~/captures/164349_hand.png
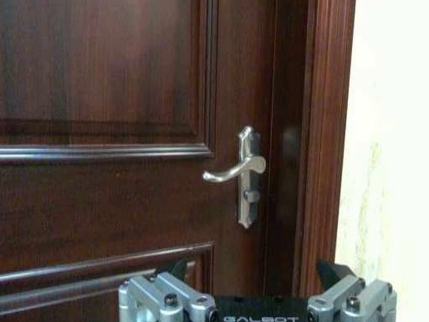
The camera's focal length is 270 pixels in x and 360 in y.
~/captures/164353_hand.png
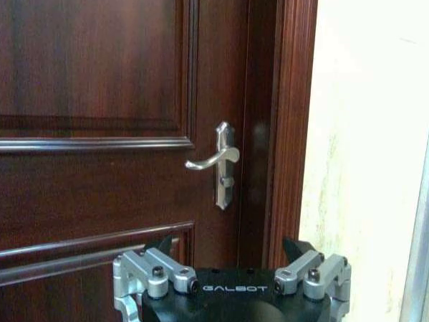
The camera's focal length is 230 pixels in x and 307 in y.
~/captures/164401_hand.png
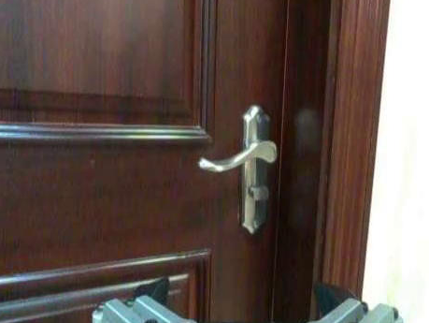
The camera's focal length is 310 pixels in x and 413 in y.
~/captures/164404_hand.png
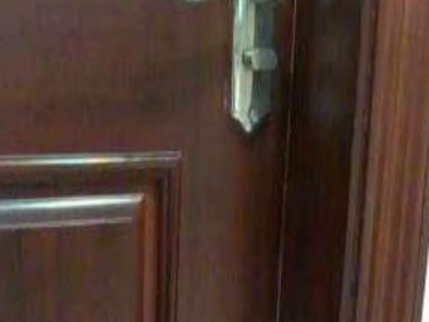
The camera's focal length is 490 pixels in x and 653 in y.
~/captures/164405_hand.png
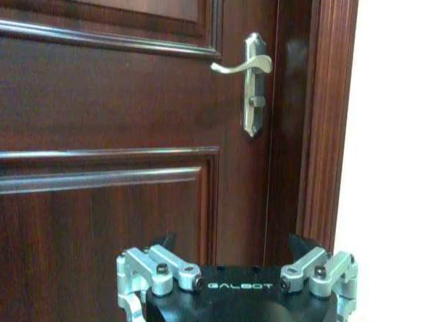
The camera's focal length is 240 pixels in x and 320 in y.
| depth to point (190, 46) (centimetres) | 43.8 |
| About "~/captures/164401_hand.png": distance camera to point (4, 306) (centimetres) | 39.6 |
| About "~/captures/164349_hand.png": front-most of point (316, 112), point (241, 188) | point (316, 112) |
